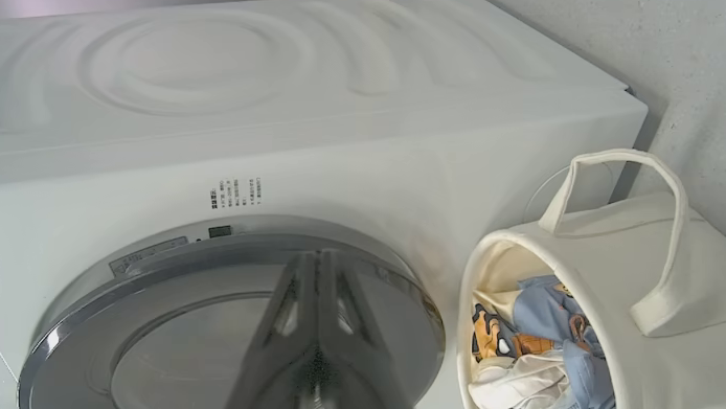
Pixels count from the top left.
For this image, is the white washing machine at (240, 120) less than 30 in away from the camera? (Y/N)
Y

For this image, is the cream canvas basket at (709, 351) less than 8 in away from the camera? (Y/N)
N

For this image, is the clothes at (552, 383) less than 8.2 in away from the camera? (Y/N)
N

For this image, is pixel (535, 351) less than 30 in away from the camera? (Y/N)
Y

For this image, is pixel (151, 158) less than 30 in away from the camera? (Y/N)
Y

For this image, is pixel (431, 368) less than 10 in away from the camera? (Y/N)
N

